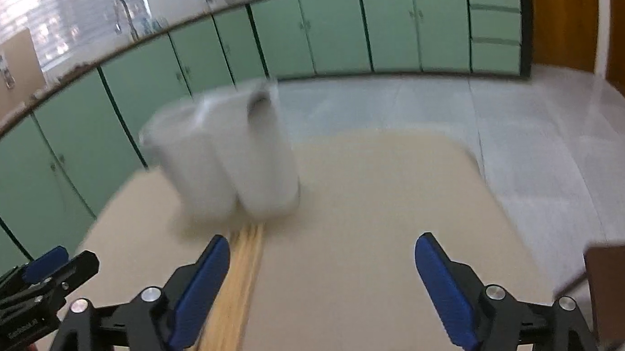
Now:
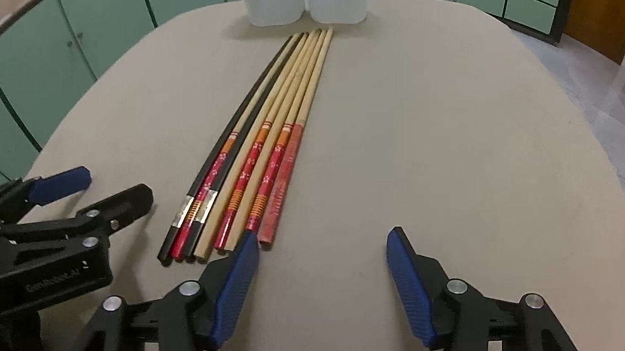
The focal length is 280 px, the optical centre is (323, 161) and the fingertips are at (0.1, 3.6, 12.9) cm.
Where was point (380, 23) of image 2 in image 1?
[315, 200]
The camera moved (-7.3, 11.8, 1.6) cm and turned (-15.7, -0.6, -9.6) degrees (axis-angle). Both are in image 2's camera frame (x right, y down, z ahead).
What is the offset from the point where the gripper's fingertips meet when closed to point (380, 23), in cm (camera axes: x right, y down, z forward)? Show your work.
Match in image 1: (315, 200)
Lens distortion: too large to triangulate
Depth ≈ 28.6 cm
Right of the camera ≈ 6.5 cm
Down from the camera ≈ -15.7 cm
Offset = (right, down, depth) - fingertips = (6.5, -15.7, 28.6) - (0.1, 3.6, 12.9) = (6.4, -19.3, 15.7) cm
Between the fingers? no
